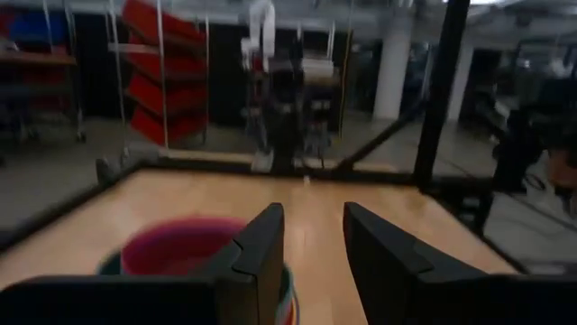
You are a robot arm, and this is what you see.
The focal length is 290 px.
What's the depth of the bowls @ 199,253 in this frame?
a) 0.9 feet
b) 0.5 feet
a
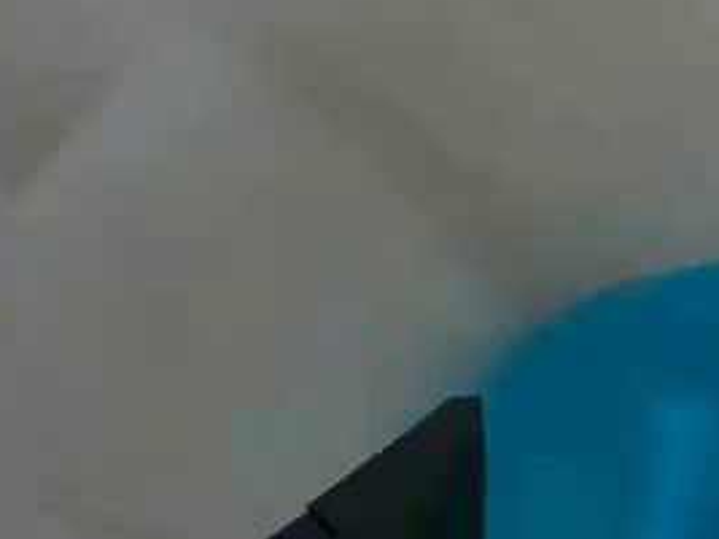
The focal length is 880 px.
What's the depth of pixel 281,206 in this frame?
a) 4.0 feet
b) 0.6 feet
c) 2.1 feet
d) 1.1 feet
b
